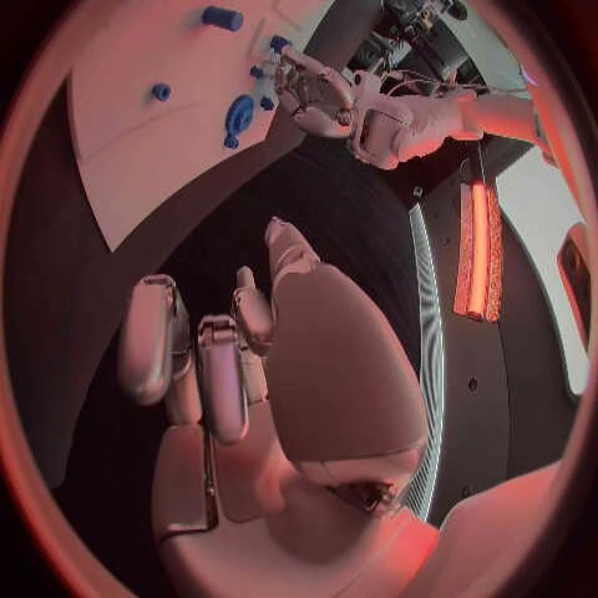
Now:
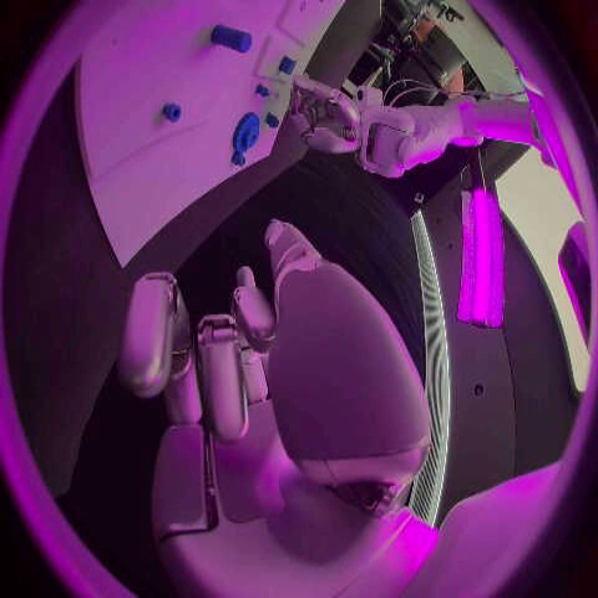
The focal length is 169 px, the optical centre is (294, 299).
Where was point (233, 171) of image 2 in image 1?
[226, 154]
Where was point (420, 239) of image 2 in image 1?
[418, 233]
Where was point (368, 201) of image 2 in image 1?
[365, 192]
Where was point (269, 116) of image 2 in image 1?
[264, 99]
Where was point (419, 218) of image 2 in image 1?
[417, 212]
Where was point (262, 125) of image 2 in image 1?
[256, 108]
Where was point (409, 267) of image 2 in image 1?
[405, 260]
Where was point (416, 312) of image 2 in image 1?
[412, 304]
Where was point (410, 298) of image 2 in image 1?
[406, 291]
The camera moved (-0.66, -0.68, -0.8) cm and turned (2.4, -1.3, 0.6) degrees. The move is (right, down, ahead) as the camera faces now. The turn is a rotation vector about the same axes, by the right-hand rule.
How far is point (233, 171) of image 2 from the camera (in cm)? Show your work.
Same point in image 1: (226, 154)
Lens distortion: too large to triangulate
Depth by eye ~ 28.3 cm
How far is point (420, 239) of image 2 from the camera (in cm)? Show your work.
Same point in image 1: (418, 233)
Lens distortion: too large to triangulate
Depth by eye ~ 202.5 cm
